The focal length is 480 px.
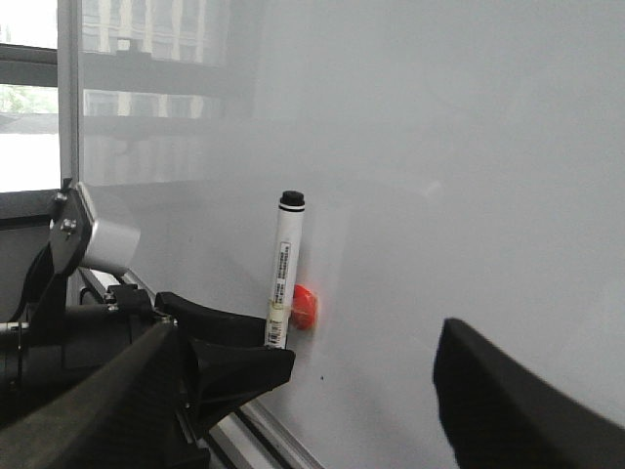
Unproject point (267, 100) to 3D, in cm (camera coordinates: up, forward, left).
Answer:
(8.2, 31.8, 3.3)

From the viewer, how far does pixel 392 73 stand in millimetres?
240

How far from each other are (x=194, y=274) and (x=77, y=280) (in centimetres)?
36.2

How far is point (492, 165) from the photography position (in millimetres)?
206

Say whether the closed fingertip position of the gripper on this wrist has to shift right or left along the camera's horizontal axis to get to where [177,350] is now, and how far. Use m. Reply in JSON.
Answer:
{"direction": "left", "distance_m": 0.031}

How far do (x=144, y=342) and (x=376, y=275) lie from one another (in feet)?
0.586

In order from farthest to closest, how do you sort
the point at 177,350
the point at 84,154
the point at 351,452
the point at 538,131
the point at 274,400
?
the point at 84,154
the point at 274,400
the point at 351,452
the point at 538,131
the point at 177,350

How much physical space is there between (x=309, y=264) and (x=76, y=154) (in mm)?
445

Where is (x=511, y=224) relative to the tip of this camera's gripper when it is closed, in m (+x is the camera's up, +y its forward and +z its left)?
(0.032, 0.085, -0.081)

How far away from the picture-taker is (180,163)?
1.367ft

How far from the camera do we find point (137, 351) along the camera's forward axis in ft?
0.307

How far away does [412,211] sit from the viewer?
0.239 meters

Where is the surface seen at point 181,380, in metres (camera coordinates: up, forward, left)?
(-0.034, 0.106, 0.030)

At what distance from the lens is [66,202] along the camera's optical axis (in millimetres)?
232

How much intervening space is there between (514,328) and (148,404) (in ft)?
0.544

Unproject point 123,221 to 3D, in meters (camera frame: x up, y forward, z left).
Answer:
(0.001, 0.218, 0.088)

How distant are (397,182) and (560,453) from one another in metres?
0.188

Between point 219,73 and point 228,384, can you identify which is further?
point 219,73

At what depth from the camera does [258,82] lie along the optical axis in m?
0.322

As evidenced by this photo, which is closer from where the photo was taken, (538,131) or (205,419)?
(538,131)

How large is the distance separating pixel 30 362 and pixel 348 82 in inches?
8.08

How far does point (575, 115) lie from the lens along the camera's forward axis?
0.180 m

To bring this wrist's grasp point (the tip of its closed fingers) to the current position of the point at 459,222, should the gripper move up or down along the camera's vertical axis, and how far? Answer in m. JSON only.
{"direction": "up", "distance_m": 0.033}

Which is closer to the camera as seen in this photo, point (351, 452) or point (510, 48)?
point (510, 48)

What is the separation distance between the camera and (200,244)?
40.7cm

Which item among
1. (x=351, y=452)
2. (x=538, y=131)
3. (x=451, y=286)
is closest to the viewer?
(x=538, y=131)

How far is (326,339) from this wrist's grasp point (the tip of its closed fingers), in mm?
185
